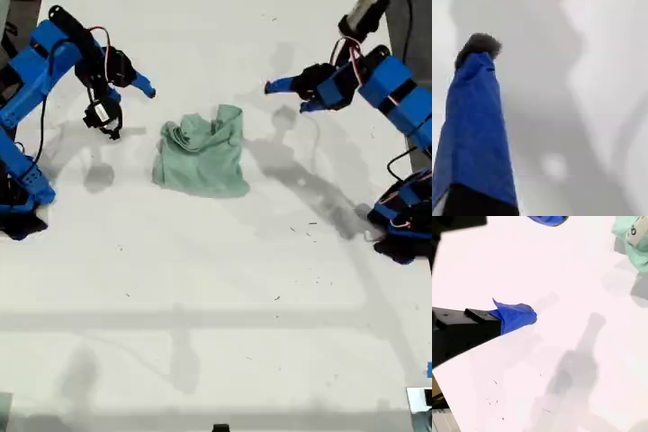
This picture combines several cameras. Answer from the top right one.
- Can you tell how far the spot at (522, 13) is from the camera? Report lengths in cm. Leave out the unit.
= 26.2
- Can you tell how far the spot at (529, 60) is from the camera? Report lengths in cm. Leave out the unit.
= 26.5
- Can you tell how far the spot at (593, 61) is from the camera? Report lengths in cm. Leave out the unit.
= 25.7
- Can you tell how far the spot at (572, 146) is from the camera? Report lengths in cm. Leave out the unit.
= 27.1
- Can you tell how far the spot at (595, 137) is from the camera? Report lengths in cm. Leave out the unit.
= 26.6
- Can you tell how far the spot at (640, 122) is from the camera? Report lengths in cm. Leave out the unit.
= 25.9
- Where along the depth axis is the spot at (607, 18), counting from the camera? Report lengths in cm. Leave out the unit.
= 25.1
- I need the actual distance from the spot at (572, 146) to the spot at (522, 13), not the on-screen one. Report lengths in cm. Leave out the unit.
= 7.9
